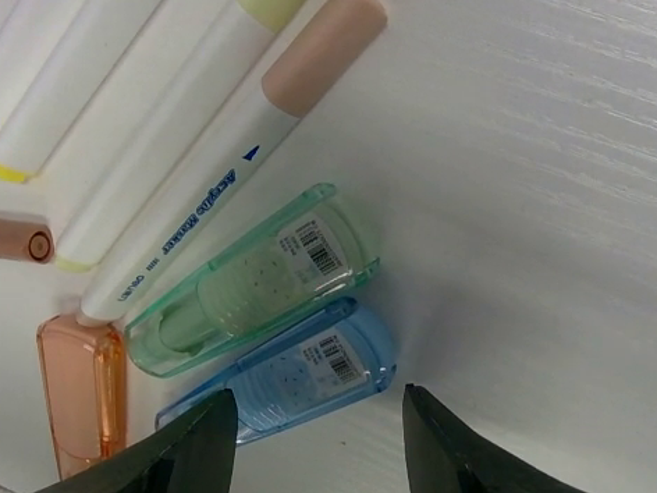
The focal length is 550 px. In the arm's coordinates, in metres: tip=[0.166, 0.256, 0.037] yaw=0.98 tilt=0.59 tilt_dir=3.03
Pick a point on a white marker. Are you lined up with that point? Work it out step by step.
White marker: at (226, 158)
Spot straight below the gripper: (318, 401)
Gap right in the picture ≈ -0.024 m
Gap up in the picture ≈ 0.063 m
Picture right, in the arm's axes = (cos(yaw), sin(yaw)) = (cos(0.98), sin(0.98)) = (0.557, 0.830)
Picture up, in the arm's axes = (-sin(yaw), cos(yaw)) = (-0.830, 0.557)
Move = gap right * picture right + gap up * picture up = -0.024 * (0.557, 0.830) + 0.063 * (-0.830, 0.557) = (-0.066, 0.015) m
Target = tip + move = (0.166, 0.256) + (-0.066, 0.015) = (0.100, 0.271) m
Distance to move = sqrt((-0.066)^2 + 0.015^2) = 0.068 m
Lined up (within 0.02 m)? 0.068 >= 0.02, so no
